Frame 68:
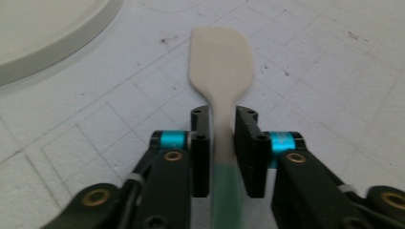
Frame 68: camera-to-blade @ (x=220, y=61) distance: 14 centimetres.
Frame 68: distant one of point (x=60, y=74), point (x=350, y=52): Point (x=350, y=52).
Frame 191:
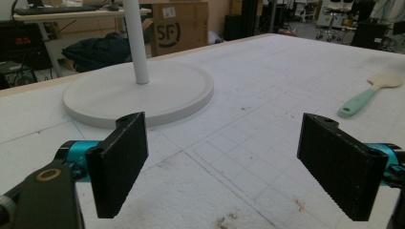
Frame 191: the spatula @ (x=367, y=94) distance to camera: 29 centimetres.
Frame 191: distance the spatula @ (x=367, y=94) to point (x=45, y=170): 36 centimetres.
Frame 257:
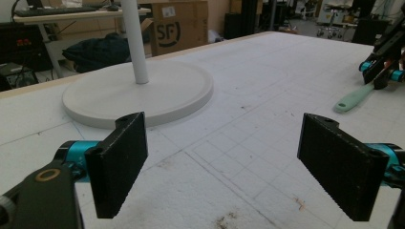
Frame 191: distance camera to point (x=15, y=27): 178 centimetres.
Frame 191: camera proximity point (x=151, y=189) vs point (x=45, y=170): Point (x=45, y=170).
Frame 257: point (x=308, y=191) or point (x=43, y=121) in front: Point (x=308, y=191).
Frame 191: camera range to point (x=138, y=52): 28 centimetres.
